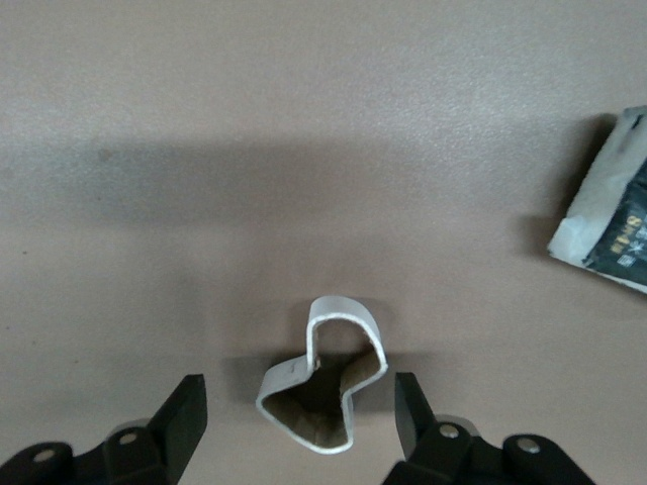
What's the range from the camera to the surface at (230, 462)? A rough figure will do. About 17 cm
How much distance separates the camera from the surface at (433, 140)? A rough figure will do. About 14 cm
Work out how far the surface at (615, 313) is from the camera's viewpoint. A rough figure will do. About 15 cm
what is distance of the surface at (331, 77) to the camera
A rough figure will do. About 13 cm
Between the surface at (440, 451) and the surface at (230, 462), how far is it? A rough figure will do. About 11 cm
Between the surface at (615, 313) and the surface at (433, 140), how far is it? A rough figure will do. About 10 cm
What's the depth to the surface at (574, 377)? A rough figure will do. About 16 cm
The surface at (500, 311) or the surface at (440, 451), which one's closer? The surface at (440, 451)
